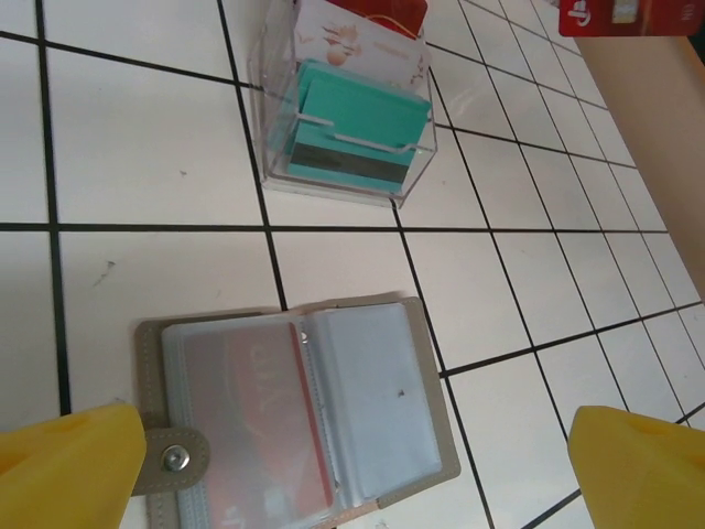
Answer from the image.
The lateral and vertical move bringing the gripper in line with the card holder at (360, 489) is 0 centimetres right and 11 centimetres down.
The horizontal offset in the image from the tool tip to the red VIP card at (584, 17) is 10 centimetres right.
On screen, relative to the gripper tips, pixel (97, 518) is lower.
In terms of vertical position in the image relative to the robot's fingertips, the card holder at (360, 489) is further down.
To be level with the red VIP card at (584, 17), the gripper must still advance 15 centimetres.
